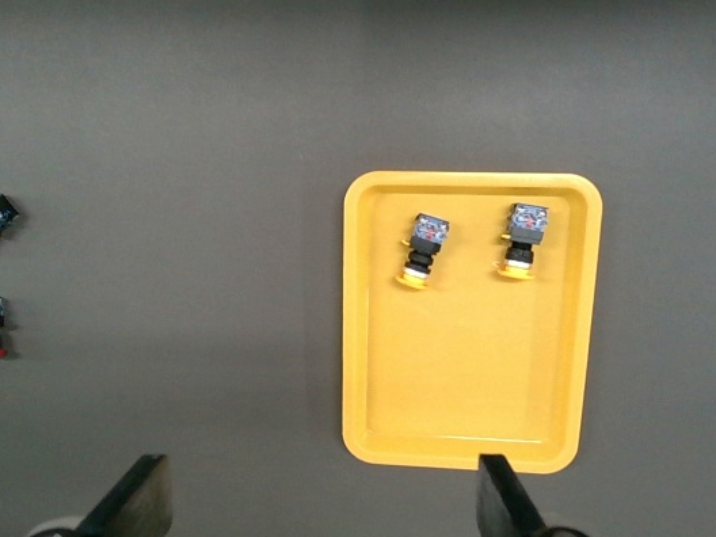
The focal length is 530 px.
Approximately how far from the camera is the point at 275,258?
2.001 feet

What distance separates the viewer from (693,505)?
610 millimetres

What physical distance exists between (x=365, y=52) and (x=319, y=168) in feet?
0.432

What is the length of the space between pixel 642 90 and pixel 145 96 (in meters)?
0.534

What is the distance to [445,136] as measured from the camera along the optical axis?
0.571 m

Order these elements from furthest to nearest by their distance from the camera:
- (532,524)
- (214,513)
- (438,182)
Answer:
1. (214,513)
2. (438,182)
3. (532,524)

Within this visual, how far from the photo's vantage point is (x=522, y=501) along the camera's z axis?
0.120 metres

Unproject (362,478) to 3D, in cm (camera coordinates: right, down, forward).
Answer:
(0.6, 26.1, 64.3)

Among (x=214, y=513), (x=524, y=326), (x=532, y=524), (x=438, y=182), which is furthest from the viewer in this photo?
(x=214, y=513)

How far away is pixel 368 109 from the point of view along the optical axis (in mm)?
575

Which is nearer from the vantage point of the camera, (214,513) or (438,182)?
(438,182)

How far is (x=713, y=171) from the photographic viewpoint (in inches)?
21.72

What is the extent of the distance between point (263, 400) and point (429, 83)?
41.4 cm

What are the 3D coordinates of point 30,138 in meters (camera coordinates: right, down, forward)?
(-0.388, -0.153, 0.615)

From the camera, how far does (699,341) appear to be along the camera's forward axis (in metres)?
0.579

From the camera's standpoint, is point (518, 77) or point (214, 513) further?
point (214, 513)

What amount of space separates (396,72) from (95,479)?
639mm

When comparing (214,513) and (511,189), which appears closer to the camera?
(511,189)

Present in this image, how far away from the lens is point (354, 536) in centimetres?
65.8

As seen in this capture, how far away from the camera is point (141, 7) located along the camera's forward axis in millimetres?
581

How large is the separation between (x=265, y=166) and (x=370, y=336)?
9.04 inches

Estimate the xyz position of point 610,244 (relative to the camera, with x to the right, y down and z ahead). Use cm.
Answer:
(27.4, -2.5, 57.2)

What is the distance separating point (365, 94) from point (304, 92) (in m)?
0.067
